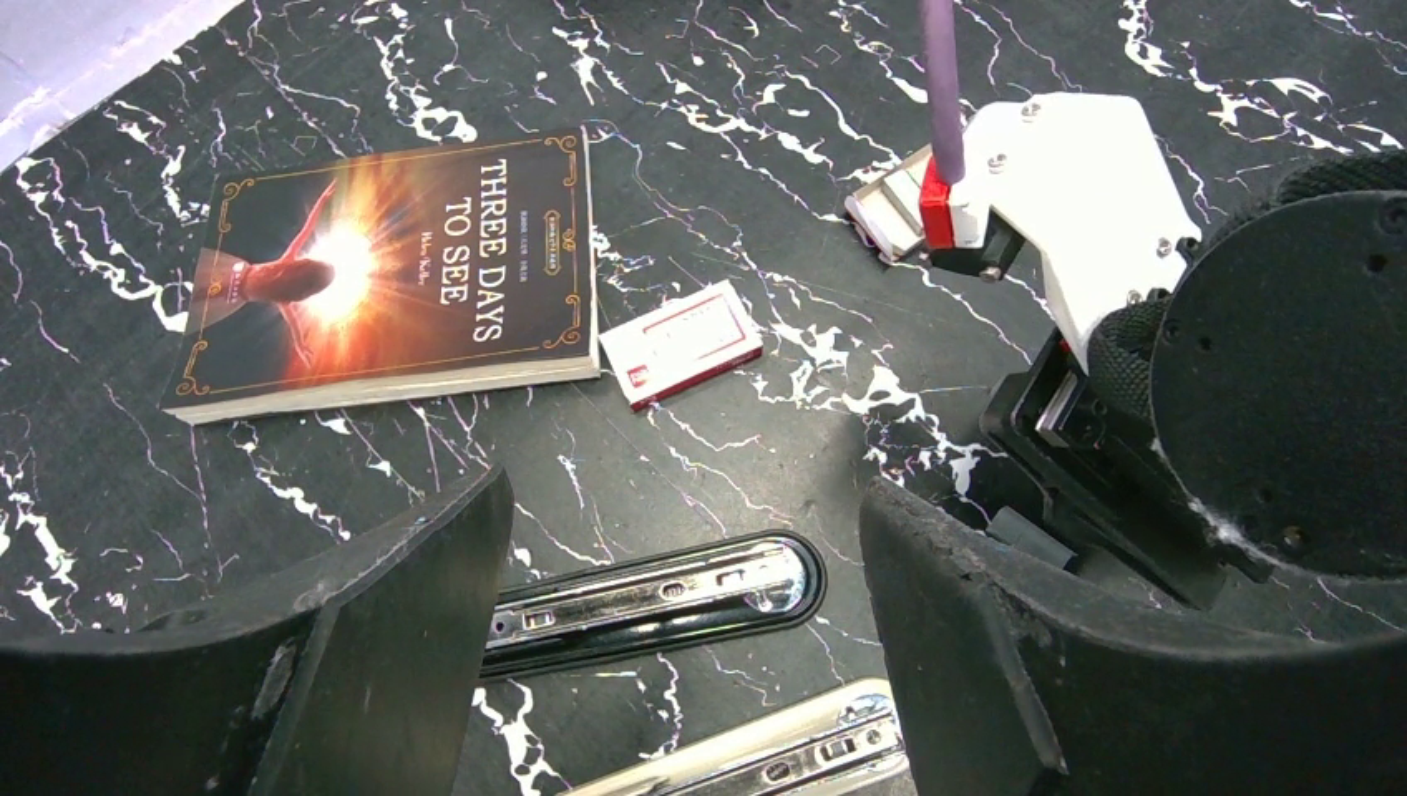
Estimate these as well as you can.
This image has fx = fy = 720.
Measure the book at (394,286) for me, longest side.
About 20.8 cm
Where along the depth axis is the book at (394,286), counting from the camera?
About 35.9 cm
